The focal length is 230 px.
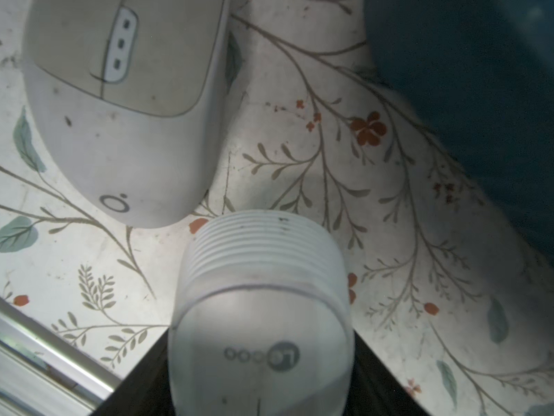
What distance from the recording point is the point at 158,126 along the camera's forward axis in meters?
0.073

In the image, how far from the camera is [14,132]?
0.103 m

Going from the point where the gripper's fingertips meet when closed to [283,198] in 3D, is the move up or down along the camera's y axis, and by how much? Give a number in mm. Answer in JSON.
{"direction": "up", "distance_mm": 54}

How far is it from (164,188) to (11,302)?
4.71 inches

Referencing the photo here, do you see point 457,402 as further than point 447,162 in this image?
Yes

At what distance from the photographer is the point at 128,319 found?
0.397 ft

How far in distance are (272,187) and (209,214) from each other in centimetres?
3.4

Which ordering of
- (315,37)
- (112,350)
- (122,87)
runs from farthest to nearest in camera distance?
(112,350) > (315,37) > (122,87)

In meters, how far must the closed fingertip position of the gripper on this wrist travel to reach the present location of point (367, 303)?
0.060

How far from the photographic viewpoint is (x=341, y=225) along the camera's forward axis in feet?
0.388

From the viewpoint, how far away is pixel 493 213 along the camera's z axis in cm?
12.1

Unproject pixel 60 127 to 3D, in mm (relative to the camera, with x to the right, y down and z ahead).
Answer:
(-73, -25, 73)

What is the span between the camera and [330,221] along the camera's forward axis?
11.8 centimetres

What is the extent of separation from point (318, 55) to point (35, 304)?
187 mm

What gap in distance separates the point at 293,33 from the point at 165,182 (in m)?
0.082

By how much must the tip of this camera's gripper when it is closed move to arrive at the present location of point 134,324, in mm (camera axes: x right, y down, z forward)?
(-71, 10, 26)

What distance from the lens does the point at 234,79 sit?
0.342 ft

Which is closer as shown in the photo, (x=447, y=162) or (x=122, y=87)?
(x=122, y=87)

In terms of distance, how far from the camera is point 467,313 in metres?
0.129

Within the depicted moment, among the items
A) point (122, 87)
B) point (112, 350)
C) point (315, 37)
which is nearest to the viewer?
point (122, 87)

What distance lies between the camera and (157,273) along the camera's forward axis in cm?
11.8

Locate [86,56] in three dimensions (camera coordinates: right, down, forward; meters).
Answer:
(-0.059, -0.043, 0.067)

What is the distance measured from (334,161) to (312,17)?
5.9cm

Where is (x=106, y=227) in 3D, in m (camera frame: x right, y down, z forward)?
(-0.087, 0.009, 0.113)

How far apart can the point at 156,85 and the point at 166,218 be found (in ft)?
0.166

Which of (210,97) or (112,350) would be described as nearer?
(210,97)

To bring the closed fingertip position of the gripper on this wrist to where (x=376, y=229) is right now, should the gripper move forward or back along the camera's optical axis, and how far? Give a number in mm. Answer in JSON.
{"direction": "forward", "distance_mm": 23}
